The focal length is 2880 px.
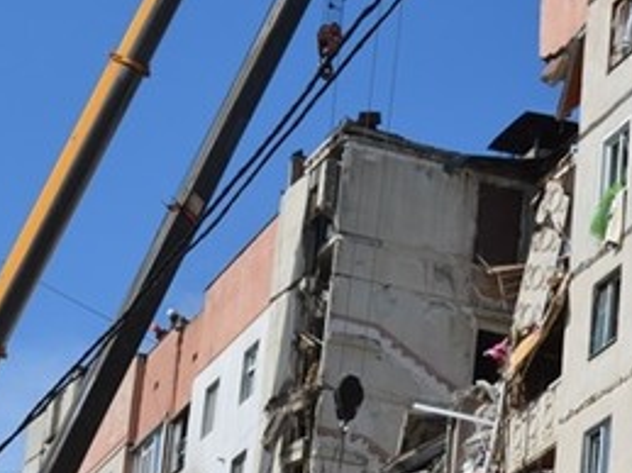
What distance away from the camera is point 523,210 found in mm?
61268

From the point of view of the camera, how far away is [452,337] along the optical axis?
6062 cm

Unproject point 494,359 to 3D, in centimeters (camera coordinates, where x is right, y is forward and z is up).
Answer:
(369, 5965, -256)

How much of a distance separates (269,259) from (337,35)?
7.61 meters

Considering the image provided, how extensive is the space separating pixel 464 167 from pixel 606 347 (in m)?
15.4

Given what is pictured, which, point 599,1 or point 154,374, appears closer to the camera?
point 599,1

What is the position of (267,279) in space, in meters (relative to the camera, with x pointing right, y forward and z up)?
(-1.10, 64.68, -0.96)

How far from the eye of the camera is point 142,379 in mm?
74466

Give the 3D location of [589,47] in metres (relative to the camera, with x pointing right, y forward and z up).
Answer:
(4.77, 50.22, 3.30)

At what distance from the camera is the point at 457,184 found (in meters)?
61.6

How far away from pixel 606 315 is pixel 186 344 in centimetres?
2480

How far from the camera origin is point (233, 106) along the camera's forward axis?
60387 mm

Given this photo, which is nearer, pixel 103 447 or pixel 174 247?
pixel 174 247

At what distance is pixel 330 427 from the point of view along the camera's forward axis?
59978 millimetres

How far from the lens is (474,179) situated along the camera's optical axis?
61769 mm

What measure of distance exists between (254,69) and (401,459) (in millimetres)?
9146

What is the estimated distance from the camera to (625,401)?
4528 centimetres

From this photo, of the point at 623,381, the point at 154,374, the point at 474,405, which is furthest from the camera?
the point at 154,374

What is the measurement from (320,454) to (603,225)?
13.6 meters

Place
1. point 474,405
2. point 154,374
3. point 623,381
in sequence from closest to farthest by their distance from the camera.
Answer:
1. point 623,381
2. point 474,405
3. point 154,374

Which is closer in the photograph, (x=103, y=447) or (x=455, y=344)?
(x=455, y=344)

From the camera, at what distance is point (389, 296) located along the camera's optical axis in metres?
60.5

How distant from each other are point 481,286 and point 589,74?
11736 mm
